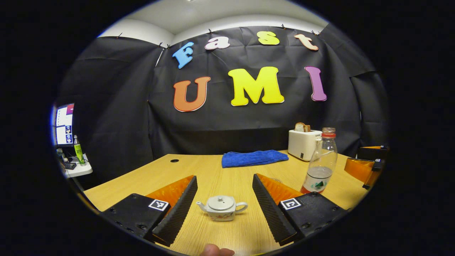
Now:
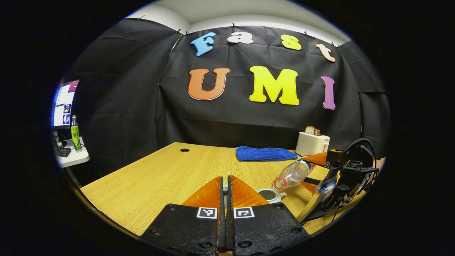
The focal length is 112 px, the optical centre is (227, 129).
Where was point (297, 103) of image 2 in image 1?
[282, 100]
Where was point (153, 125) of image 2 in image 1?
[148, 140]
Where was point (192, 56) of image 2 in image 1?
[174, 69]
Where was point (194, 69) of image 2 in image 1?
[178, 82]
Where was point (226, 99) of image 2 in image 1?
[209, 108]
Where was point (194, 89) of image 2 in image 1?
[179, 101]
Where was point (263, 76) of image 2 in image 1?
[242, 79]
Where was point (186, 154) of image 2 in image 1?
[175, 164]
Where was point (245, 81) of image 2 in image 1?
[225, 86]
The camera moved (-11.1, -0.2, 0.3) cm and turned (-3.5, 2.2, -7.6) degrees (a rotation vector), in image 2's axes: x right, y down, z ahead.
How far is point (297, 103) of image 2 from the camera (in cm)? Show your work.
In image 1: (282, 100)
Lens distortion: too large to triangulate
Depth ≈ 59.3 cm
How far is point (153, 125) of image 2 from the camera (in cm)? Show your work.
In image 1: (148, 140)
Lens distortion: too large to triangulate
Depth ≈ 69.1 cm
